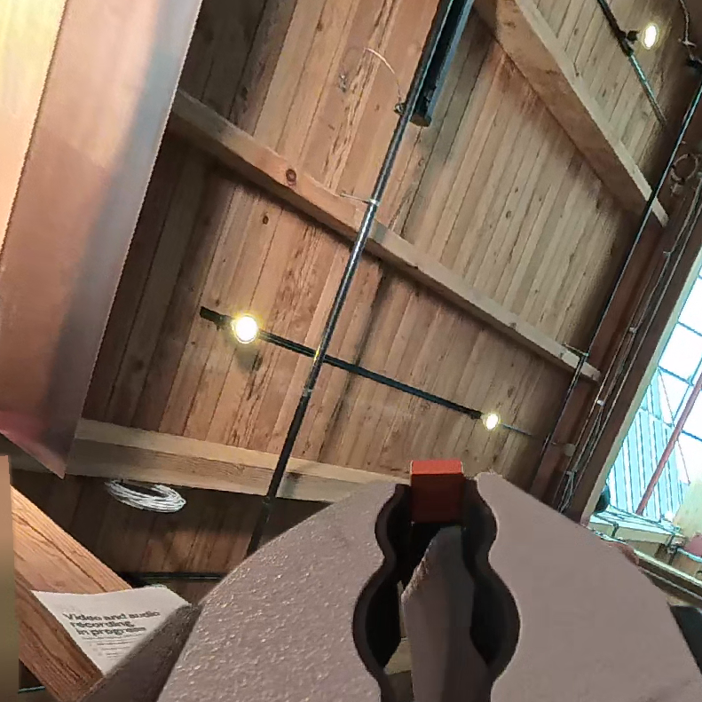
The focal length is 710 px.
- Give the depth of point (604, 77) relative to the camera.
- ~4.92 meters.
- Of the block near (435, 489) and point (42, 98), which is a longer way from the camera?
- Point (42, 98).
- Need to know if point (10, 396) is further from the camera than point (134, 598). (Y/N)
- Y.
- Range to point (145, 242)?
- ~3.03 meters.
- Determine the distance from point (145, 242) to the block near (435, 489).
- ~3.02 meters.
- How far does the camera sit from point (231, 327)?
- ~3.10 meters.
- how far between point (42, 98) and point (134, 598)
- ~1.35 meters.
